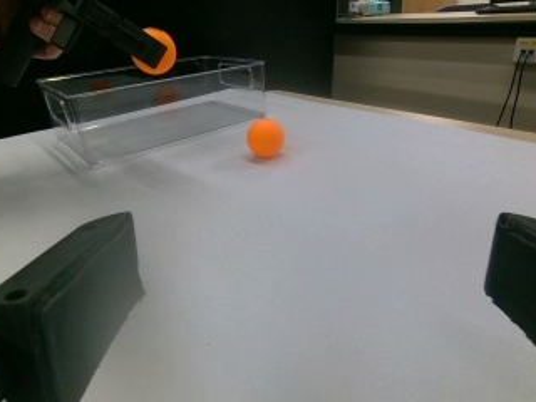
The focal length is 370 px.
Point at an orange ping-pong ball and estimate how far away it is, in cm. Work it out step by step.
Pixel: (267, 136)
Opposite edges: (252, 124), (279, 152)
Span in the image = √((279 − 252)² + (152 − 124)²) = 39 px
Actual span ≈ 4.0 cm
Depth = focal length × actual span / span in the image = 370 × 4.0 / 39 = 37.9 cm
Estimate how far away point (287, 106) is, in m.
0.576
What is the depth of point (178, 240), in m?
0.261
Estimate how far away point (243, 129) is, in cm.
48.3
